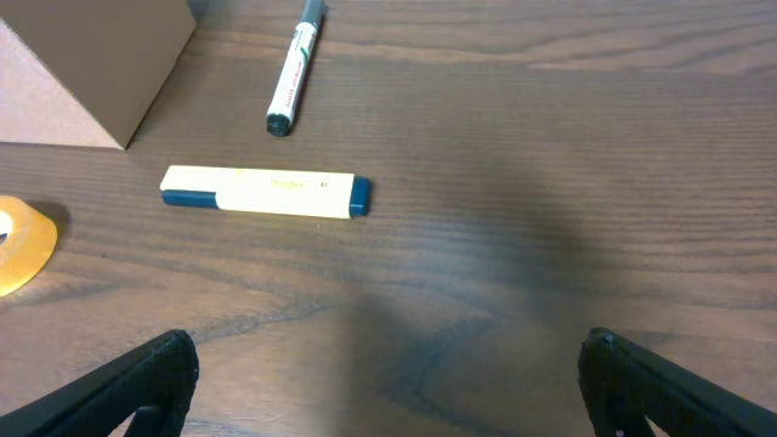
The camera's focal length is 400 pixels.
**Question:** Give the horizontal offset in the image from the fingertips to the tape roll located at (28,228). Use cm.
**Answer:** left by 19.1 centimeters

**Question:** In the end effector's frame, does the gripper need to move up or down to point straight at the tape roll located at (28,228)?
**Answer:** down

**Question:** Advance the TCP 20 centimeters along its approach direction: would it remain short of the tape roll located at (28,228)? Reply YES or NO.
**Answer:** NO

